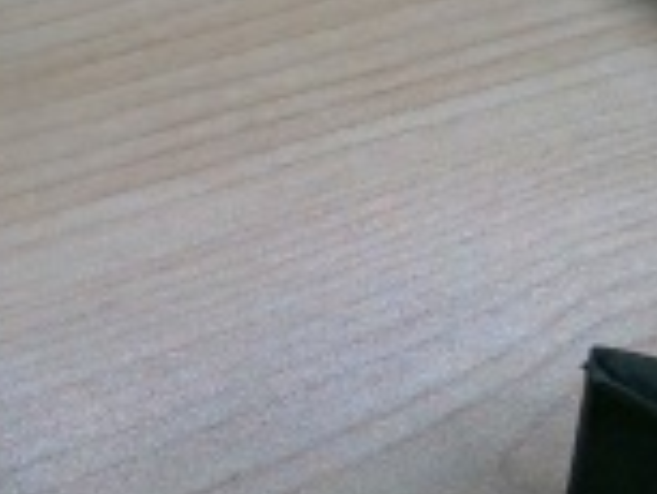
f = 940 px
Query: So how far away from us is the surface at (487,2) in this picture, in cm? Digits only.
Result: 15.8
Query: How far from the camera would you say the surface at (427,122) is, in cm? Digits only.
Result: 14.1
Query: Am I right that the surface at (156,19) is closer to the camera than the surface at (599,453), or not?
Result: no
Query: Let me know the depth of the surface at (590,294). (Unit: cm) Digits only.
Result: 12.7
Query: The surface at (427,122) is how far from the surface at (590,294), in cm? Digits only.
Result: 3.4
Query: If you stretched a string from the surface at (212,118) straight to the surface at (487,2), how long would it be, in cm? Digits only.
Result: 5.0
